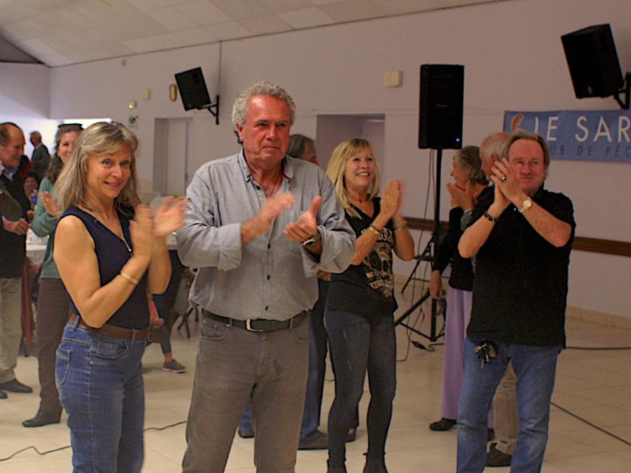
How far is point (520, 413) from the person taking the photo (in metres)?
4.05

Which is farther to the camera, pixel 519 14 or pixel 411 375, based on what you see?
pixel 519 14

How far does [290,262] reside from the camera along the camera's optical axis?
301 cm

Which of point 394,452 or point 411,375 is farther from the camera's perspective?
point 411,375

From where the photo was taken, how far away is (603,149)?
30.6ft

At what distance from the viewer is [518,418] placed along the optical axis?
4561 millimetres

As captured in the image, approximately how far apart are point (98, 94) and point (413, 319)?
1112cm

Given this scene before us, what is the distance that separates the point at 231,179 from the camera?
3.04 metres

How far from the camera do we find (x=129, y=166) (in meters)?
2.96

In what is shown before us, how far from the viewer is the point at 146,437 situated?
16.5ft

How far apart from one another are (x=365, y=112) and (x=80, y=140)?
9350 millimetres

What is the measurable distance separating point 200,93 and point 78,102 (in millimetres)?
5493

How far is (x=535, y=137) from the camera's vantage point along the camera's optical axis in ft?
13.2

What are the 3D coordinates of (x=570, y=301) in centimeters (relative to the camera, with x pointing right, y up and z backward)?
(246, -63, -978)

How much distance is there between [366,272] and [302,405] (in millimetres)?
1081

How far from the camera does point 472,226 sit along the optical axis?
3.98m

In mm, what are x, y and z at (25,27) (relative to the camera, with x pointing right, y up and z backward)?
(-5736, 4124, -18861)

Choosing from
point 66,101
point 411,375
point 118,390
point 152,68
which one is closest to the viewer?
point 118,390

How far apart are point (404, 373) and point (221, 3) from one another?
787cm

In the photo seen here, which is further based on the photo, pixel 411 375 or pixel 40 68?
pixel 40 68

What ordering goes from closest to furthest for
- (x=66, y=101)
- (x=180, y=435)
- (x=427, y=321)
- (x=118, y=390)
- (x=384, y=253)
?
1. (x=118, y=390)
2. (x=384, y=253)
3. (x=180, y=435)
4. (x=427, y=321)
5. (x=66, y=101)

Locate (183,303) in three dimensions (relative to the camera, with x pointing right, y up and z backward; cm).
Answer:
(-103, -52, -763)

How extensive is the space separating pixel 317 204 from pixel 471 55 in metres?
8.12
